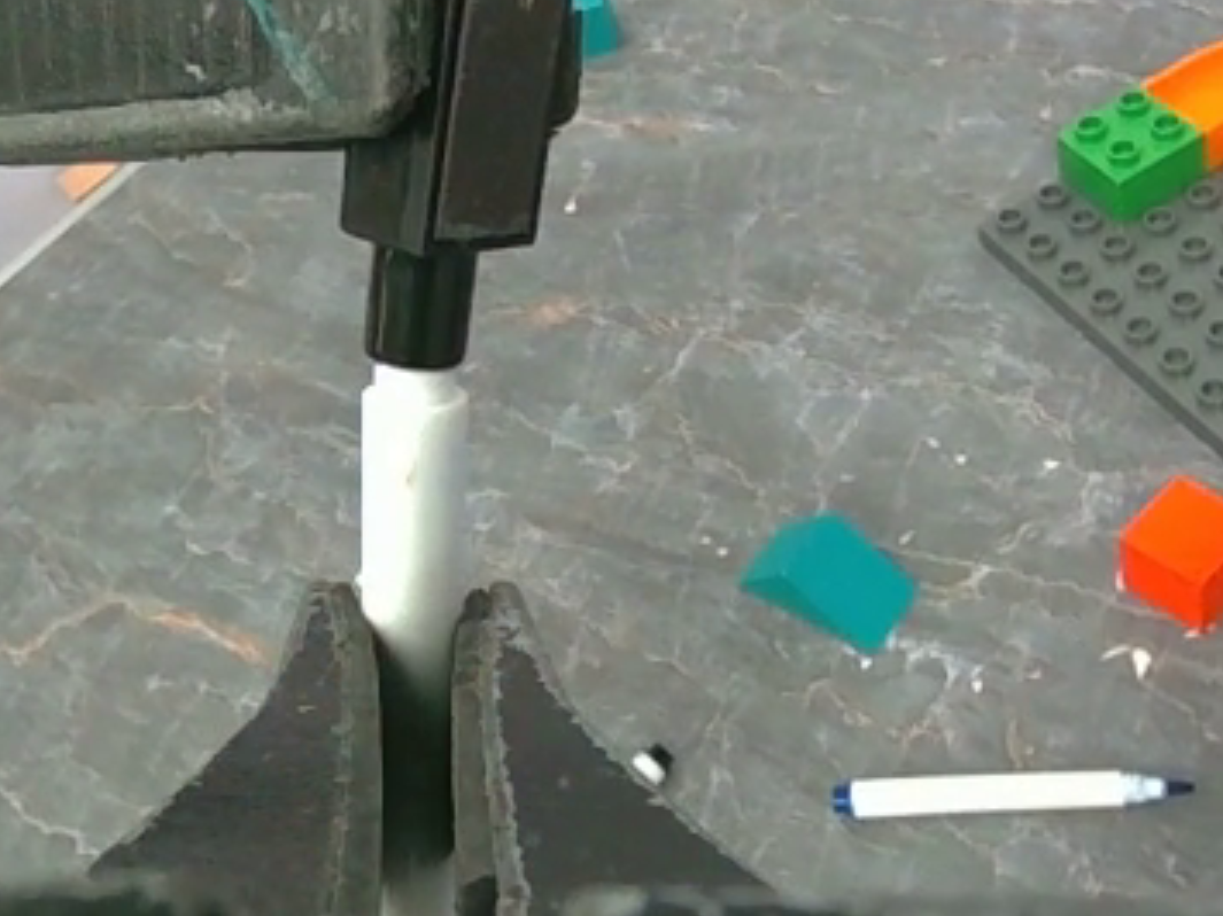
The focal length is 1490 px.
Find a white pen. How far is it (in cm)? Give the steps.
Pixel: (942, 793)
Endpoints: (834, 800), (1189, 785)
Span in pixels = √((1189 − 834)² + (800 − 785)²) = 355 px
Real span ≈ 8.6 cm
Distance = focal length × real span ÷ span in pixels = 1490 × 8.6 ÷ 355 = 36.1 cm
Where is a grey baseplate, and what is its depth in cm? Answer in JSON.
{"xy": [1217, 287], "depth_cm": 44.4}
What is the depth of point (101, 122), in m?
0.128
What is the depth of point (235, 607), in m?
0.531
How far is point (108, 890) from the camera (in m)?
0.035
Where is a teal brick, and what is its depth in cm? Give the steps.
Pixel: (821, 576)
Endpoints: (769, 542), (904, 611)
Span in pixels = √((904 − 769)² + (611 − 542)²) = 152 px
Real span ≈ 4.3 cm
Distance = focal length × real span ÷ span in pixels = 1490 × 4.3 ÷ 152 = 42.2 cm
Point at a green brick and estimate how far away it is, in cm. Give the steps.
Pixel: (1124, 146)
Endpoints: (1089, 114), (1174, 199)
Span in pixels = √((1174 − 1089)² + (199 − 114)²) = 120 px
Real span ≈ 3.8 cm
Distance = focal length × real span ÷ span in pixels = 1490 × 3.8 ÷ 120 = 47.2 cm
